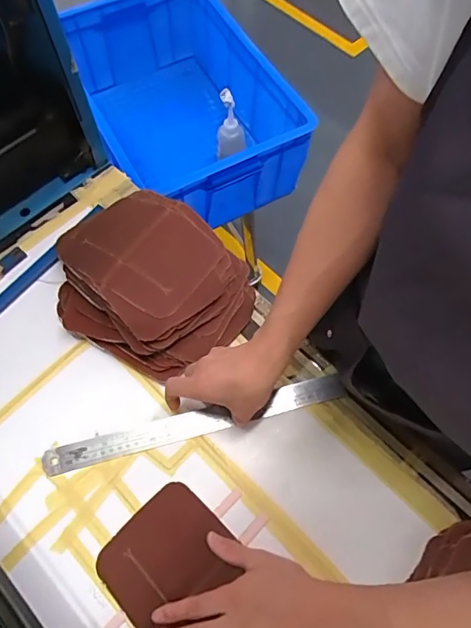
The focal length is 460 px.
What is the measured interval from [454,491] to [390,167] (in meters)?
0.378

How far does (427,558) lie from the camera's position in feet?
1.604

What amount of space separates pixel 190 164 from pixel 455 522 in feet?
2.674

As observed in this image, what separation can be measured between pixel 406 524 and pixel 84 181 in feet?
2.077

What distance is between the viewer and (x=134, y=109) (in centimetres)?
105.3

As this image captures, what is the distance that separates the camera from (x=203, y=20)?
100.4cm

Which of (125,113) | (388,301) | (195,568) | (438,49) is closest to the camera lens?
(438,49)

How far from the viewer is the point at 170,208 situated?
1.979ft

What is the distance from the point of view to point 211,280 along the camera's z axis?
1.901ft

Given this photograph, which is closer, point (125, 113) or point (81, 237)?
point (81, 237)

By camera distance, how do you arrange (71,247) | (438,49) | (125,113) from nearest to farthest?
(438,49) < (71,247) < (125,113)

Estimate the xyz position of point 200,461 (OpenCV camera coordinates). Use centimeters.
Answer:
(-4.1, 17.4, 54.5)

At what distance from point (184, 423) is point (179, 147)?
68.4cm

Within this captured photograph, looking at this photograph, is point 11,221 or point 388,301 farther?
point 11,221

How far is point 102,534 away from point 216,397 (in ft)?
0.656

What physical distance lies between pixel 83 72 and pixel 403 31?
35.81 inches

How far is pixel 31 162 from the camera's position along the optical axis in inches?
25.35

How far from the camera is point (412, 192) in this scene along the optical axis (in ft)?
0.967

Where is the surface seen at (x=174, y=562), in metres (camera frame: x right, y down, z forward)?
(-0.066, 0.270, 0.502)

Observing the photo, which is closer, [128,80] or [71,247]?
[71,247]

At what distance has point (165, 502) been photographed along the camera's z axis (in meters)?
0.528

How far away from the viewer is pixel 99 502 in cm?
52.4

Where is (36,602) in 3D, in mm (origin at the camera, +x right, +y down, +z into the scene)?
(-208, 302, 483)
